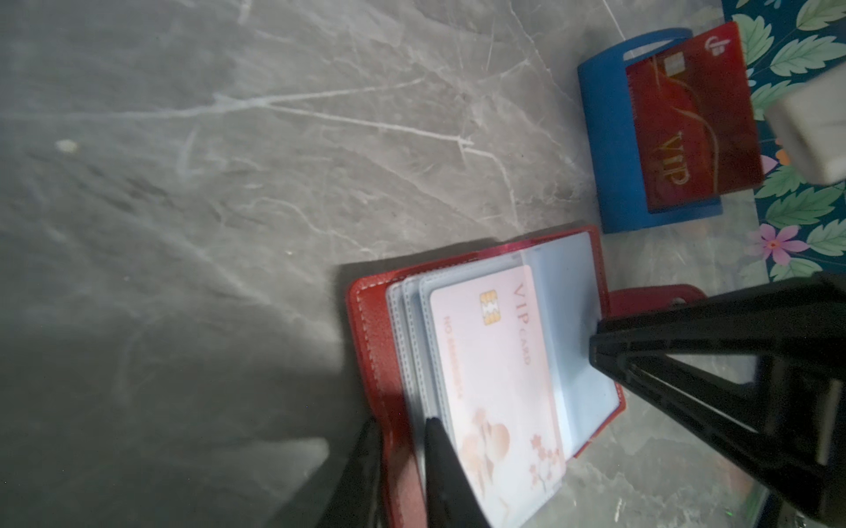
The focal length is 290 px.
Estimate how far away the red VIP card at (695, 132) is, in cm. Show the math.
True size ≈ 8.6 cm
Opposite edges: (680, 44), (707, 198)
Size in pixels = √((707 - 680)² + (198 - 44)²) = 156 px
Depth = focal length × true size / size in pixels = 290 × 8.6 / 156 = 16.0 cm
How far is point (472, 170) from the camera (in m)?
0.134
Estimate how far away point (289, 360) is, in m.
0.087
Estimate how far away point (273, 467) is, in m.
0.082
